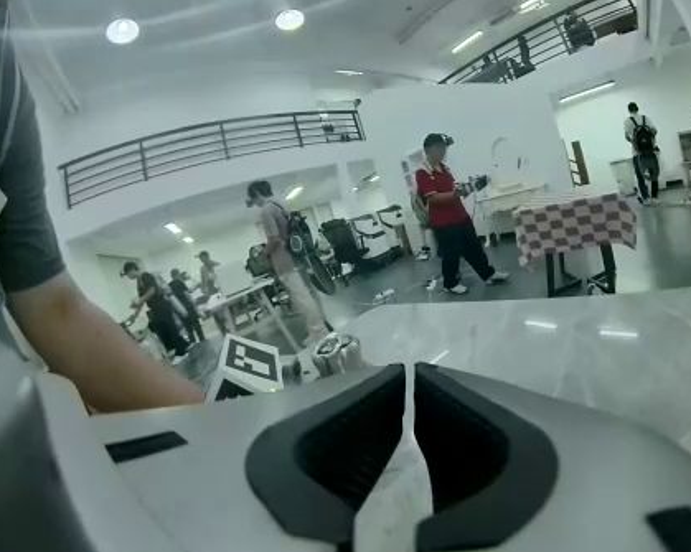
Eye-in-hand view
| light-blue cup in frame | NO |
